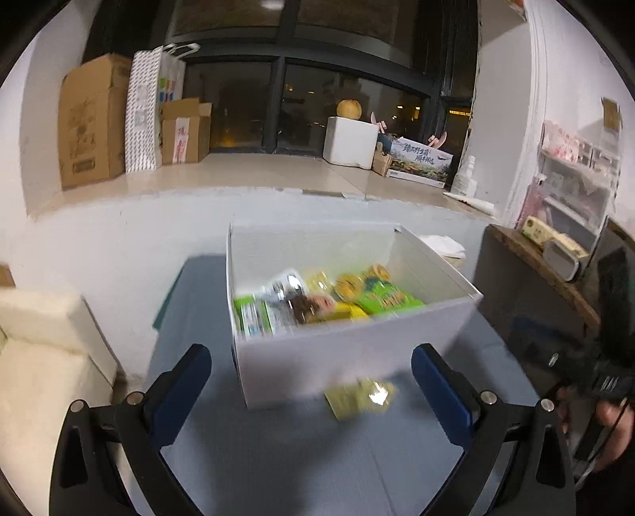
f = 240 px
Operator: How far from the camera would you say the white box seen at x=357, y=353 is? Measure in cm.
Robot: About 21.7 centimeters.
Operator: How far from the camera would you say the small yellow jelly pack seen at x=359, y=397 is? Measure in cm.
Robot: About 23.6 centimeters.
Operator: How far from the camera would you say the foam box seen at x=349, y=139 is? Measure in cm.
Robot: About 76.1 centimeters.
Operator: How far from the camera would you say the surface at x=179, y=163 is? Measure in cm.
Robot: About 63.0 centimeters.
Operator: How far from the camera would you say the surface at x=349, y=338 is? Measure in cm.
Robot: About 19.9 centimeters.
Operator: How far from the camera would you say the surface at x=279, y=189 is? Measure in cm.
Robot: About 46.2 centimeters.
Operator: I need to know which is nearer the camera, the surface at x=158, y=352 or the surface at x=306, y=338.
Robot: The surface at x=306, y=338.
